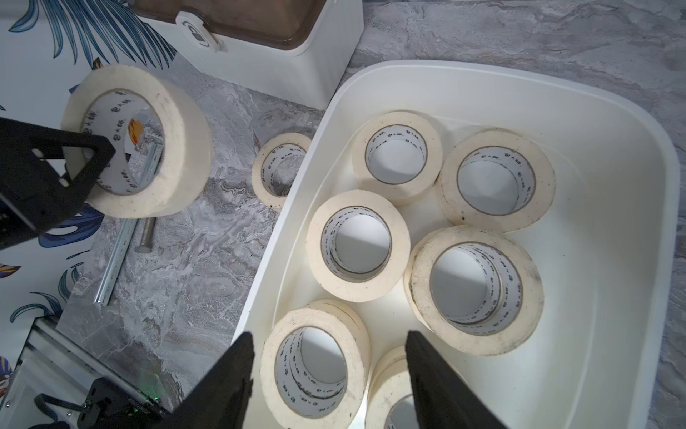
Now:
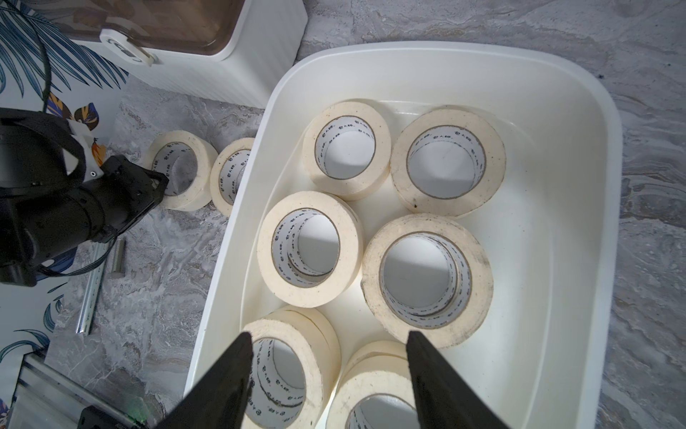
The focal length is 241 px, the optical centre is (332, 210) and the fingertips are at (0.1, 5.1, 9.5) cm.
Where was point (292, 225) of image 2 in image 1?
[338, 221]
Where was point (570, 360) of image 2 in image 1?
[617, 383]
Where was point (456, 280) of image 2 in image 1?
[499, 294]
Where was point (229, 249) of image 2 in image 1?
[280, 236]
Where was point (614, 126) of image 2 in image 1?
[673, 167]
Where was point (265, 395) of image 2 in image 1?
[296, 384]
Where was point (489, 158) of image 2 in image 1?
[539, 182]
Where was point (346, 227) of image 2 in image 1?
[399, 229]
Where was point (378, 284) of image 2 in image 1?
[428, 286]
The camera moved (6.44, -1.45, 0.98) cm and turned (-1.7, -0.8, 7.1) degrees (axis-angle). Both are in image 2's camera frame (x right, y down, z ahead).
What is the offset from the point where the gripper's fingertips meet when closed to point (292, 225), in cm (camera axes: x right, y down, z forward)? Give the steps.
Same point in image 1: (338, 221)
Lens distortion: small
Corrected for the turn = (338, 221) rotated by (1.7, 0.8, -7.1) degrees = (342, 213)
Parallax in x = 342 − 292 = 50 px
Pixels from centre = 342 − 332 = 10 px
Depth = (focal length × move right − pixels from centre × move ahead) / parallax = (241 × 6.44 − 10 × 0.98) / 50 = (1552.04 − 9.8) / 50 = 1542.24 / 50 = 30.8 cm
Right of the camera = (x − centre x) × depth / focal length = (292 − 332) × 30.8 / 241 = -5.1 cm
Down from the camera = (y − centre y) × depth / focal length = (225 − 210) × 30.8 / 241 = 1.9 cm
From the fingertips = (right, down, depth) − fingertips = (-5.1, 1.9, 30.8) − (0.1, 5.1, 9.5) = (-5.2, -3.2, 21.3) cm
Would closing now pinch that exact spot? no
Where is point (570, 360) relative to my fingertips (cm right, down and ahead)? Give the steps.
Same point in image 1: (617, 383)
Lens distortion: small
Corrected for the turn = (617, 383) rotated by (1.7, 0.8, -7.1) degrees = (639, 339)
Parallax in x = 639 − 570 = 69 px
Pixels from centre = 639 − 332 = 307 px
Depth = (focal length × move right − pixels from centre × move ahead) / parallax = (241 × 6.44 − 307 × 0.98) / 69 = (1552.04 − 300.86) / 69 = 1251.18 / 69 = 18.1 cm
Right of the camera ≈ 18.0 cm
Down from the camera ≈ 10.6 cm
From the fingertips = (right, down, depth) − fingertips = (18.0, 10.6, 18.1) − (0.1, 5.1, 9.5) = (17.9, 5.5, 8.6) cm
Would closing now pinch that exact spot? no
